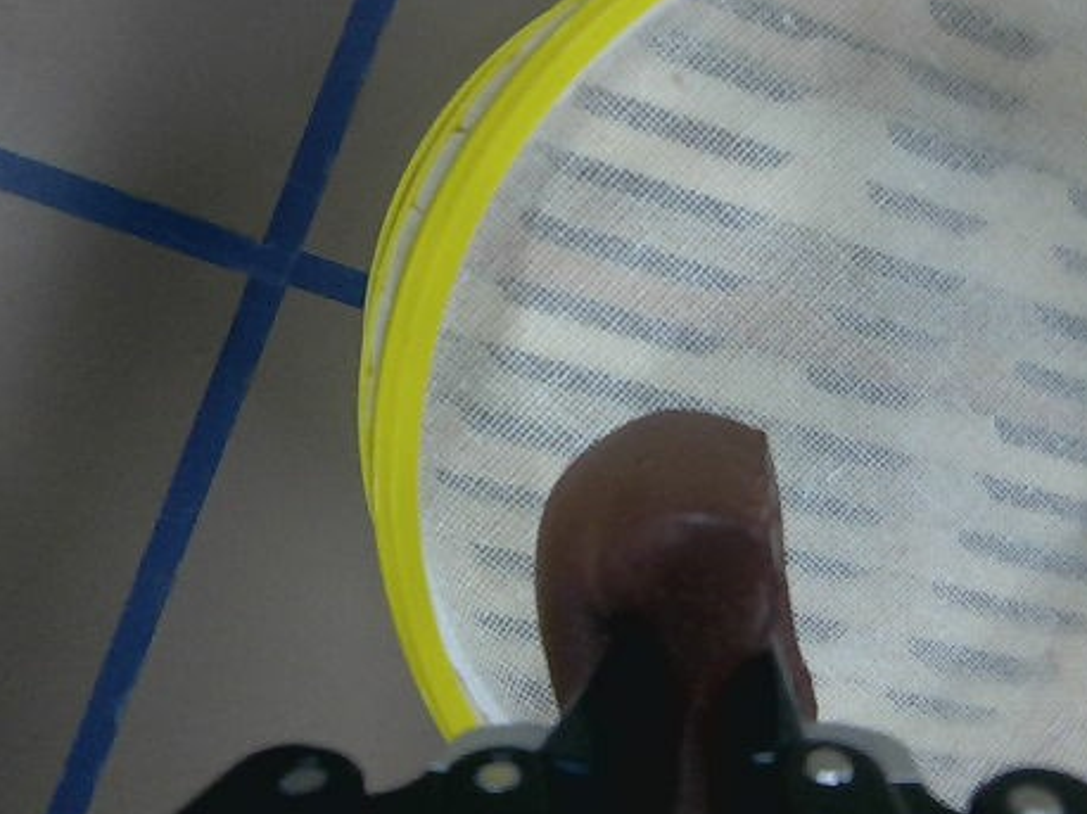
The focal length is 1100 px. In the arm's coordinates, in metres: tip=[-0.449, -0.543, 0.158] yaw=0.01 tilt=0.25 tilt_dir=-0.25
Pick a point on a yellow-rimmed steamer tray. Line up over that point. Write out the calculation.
Yellow-rimmed steamer tray: at (924, 169)
Spot straight below the gripper: (564, 493)
Gap right in the picture ~ 0.084 m
Gap up in the picture ~ 0.068 m
Picture right, in the arm's axes = (cos(yaw), sin(yaw)) = (cos(0.01), sin(0.01)) = (1.000, 0.010)
Picture up, in the arm's axes = (-sin(yaw), cos(yaw)) = (-0.010, 1.000)
Move = gap right * picture right + gap up * picture up = 0.084 * (1.000, 0.010) + 0.068 * (-0.010, 1.000) = (0.083, 0.069) m
New position = tip + move = (-0.449, -0.543) + (0.083, 0.069) = (-0.366, -0.474) m
Distance to move = sqrt(0.083**2 + 0.069**2) = 0.108 m
Already lined up (within 0.02 m)? 0.108 >= 0.02, so no
